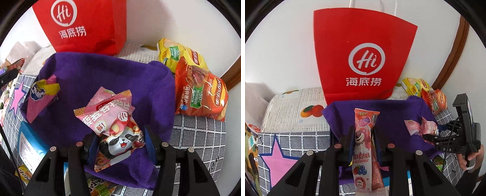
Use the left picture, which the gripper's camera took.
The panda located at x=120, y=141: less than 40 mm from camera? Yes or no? No.
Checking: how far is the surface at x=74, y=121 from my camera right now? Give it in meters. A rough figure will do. 0.16
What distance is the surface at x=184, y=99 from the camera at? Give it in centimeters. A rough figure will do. 14
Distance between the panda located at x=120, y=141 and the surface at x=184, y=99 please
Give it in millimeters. 133
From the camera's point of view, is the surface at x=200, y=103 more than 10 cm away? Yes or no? Yes.
